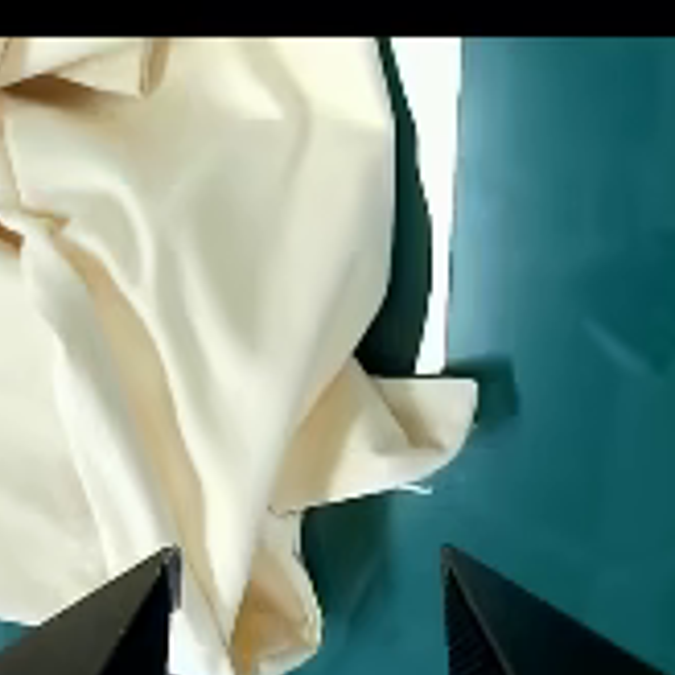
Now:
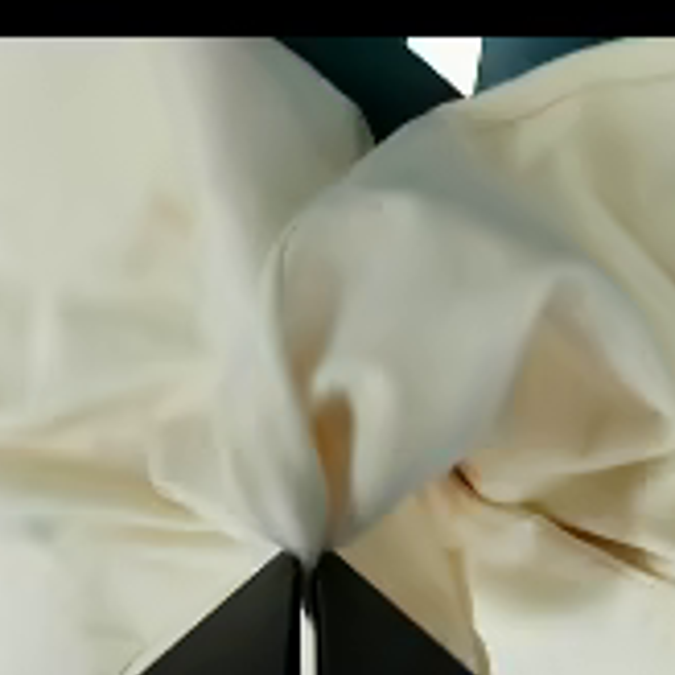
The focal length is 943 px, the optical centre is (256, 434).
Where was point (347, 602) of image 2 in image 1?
on the gripper
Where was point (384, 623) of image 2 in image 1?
on the gripper
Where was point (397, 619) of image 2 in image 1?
on the gripper
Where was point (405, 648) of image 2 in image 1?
on the gripper
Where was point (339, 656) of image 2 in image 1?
on the gripper
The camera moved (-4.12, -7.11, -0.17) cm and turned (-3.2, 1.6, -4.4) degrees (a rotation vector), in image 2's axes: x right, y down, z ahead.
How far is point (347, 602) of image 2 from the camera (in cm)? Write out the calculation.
Same point in image 1: it moves with the camera, so can't triangulate
Depth by eye ~ 14.2 cm
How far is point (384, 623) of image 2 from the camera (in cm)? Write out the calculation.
Same point in image 1: it moves with the camera, so can't triangulate
Depth by eye ~ 13.3 cm
